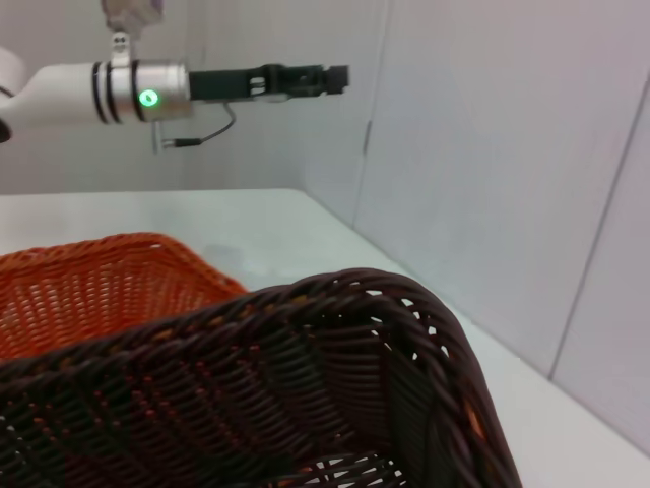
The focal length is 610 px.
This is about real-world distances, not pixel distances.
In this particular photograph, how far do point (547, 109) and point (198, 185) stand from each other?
3.365 ft

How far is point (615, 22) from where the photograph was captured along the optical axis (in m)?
0.522

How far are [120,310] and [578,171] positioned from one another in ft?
1.445

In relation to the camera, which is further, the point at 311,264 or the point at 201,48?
the point at 201,48

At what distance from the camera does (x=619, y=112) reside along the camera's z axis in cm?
53.1

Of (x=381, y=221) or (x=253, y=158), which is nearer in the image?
(x=381, y=221)

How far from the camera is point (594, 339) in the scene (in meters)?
0.579

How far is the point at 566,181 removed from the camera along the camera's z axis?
1.926ft

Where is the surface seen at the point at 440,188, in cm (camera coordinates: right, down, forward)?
(13.2, -6.9, 74.7)

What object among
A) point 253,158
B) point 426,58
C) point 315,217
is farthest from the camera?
point 253,158

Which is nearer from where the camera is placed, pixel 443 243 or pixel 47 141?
pixel 443 243

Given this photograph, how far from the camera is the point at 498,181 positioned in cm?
66.2

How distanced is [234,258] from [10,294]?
0.302 meters

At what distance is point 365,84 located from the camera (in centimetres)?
85.8

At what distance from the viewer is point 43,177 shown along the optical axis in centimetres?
131.5

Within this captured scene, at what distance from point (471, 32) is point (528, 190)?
0.185 metres

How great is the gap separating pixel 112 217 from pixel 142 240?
0.949 feet

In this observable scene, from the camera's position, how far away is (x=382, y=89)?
0.826 metres

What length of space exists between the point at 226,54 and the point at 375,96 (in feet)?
1.645

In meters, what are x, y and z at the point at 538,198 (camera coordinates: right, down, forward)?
(0.207, -0.047, 0.618)

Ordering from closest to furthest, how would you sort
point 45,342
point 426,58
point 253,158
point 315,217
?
point 45,342 < point 426,58 < point 315,217 < point 253,158

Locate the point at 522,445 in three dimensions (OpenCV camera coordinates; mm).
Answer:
(161, 169, 523)

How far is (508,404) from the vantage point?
57.6 cm
